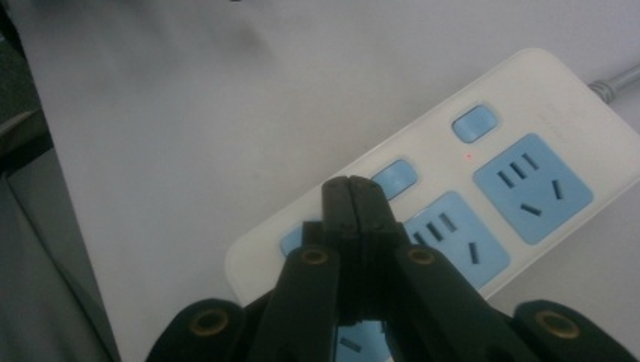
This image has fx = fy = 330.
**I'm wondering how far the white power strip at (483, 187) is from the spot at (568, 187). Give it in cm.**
3.3 cm

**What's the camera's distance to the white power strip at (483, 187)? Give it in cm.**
12.8 cm

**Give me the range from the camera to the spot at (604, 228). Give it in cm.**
15.0 cm

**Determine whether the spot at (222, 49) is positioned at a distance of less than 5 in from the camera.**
no

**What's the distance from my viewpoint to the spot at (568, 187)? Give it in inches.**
5.0 in

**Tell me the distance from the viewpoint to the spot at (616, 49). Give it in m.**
0.173 m

